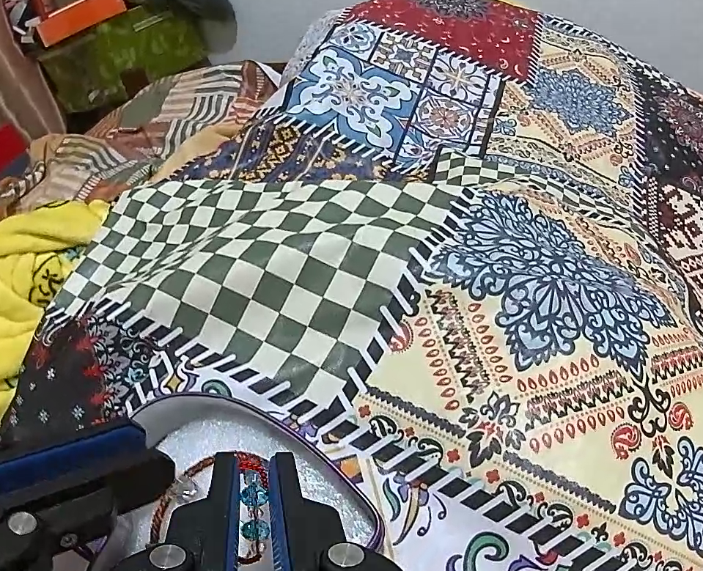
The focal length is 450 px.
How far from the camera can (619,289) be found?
19.9cm

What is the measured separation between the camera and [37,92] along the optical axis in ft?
4.170

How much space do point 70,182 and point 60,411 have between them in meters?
0.595

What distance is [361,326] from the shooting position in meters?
0.195

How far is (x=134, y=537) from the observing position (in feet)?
0.407

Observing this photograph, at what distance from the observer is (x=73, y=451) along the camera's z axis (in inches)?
3.93

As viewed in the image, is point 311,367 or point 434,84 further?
point 434,84

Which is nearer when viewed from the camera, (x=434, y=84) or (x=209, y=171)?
(x=209, y=171)

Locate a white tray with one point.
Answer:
(333, 495)

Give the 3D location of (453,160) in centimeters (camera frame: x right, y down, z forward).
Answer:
(9.4, -11.2, 38.8)

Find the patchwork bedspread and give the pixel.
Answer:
(553, 283)

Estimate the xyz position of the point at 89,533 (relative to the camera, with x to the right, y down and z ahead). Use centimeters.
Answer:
(-6.0, 5.8, 8.2)

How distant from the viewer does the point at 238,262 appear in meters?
0.205

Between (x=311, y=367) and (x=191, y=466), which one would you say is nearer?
(x=191, y=466)

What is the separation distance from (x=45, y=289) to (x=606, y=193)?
536 millimetres

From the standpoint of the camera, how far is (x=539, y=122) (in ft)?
1.426

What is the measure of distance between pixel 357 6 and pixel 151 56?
1.046 meters

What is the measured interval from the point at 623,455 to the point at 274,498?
0.439 feet

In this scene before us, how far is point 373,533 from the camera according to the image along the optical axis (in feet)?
0.417
